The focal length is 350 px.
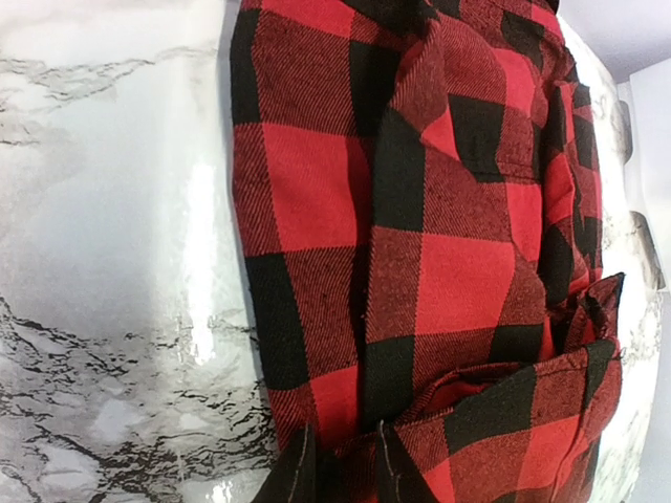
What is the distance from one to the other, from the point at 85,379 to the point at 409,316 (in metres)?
0.101

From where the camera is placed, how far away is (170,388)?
0.088 meters

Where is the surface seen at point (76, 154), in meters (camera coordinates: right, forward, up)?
(-0.073, 0.075, 0.028)

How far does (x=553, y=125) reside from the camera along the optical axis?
179mm

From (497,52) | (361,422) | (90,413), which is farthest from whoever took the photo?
(497,52)

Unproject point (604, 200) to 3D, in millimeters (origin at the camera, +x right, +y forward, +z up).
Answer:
(238, 258, 53)

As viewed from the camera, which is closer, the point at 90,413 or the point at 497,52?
the point at 90,413

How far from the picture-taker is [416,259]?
0.372ft

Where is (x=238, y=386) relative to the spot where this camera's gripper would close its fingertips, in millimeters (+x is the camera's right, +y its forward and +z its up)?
(-32, 5, 15)

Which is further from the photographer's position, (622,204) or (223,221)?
(622,204)

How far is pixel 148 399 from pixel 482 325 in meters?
0.118

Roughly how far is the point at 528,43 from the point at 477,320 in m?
0.173

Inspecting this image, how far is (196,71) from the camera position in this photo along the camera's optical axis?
0.092m

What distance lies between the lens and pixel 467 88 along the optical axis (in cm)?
13.0

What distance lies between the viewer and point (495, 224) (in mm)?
121

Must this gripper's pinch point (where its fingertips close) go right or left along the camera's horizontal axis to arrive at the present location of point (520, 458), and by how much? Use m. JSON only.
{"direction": "right", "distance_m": 0.072}

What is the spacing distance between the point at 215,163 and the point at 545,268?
0.158m

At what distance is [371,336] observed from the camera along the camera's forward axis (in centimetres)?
10.4

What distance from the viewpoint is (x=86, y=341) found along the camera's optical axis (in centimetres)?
7.6

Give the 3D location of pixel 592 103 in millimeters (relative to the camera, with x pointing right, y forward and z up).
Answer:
(249, 267, 154)

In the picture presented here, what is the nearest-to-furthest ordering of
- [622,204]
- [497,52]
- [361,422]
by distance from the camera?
1. [361,422]
2. [497,52]
3. [622,204]

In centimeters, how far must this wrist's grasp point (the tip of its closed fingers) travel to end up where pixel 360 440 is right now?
0.8

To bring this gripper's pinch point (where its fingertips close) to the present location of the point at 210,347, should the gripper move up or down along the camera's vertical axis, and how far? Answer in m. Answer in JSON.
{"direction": "up", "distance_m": 0.028}

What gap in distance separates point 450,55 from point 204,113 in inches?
3.70

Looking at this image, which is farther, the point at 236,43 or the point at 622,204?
the point at 622,204

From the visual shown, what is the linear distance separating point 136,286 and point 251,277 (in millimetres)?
32

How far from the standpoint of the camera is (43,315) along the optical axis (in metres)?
0.070
